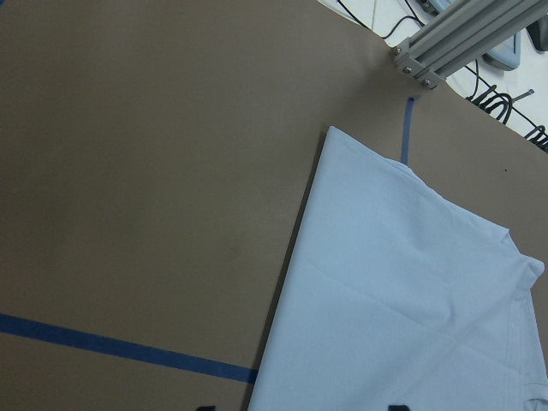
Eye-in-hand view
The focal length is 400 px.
hey which is further back, point (196,221) or point (141,336)
Point (196,221).

which is deeper point (244,344) or point (405,176)
Point (405,176).

Point (82,311) — depth (mm)?
262 mm.

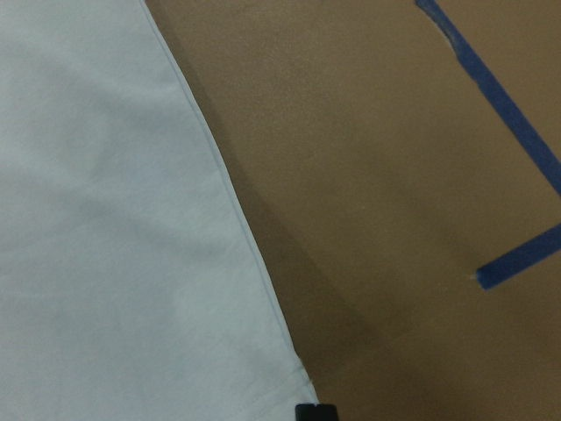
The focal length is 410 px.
hey which is further back, point (372,384) or point (292,90)
Point (292,90).

which is deeper point (162,251) or point (76,19)
Point (76,19).

Point (417,44) — depth (mm)?
223 mm.

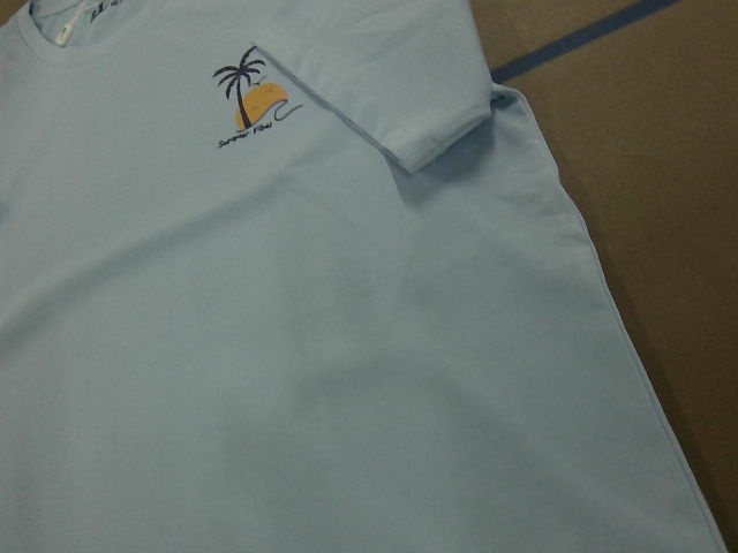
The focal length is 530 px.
hey which is further back, point (240,226) or point (552,501)
Point (240,226).

which is deeper point (305,483) or point (708,516)
Point (305,483).

Point (35,287) — depth (mm)?
371 mm.

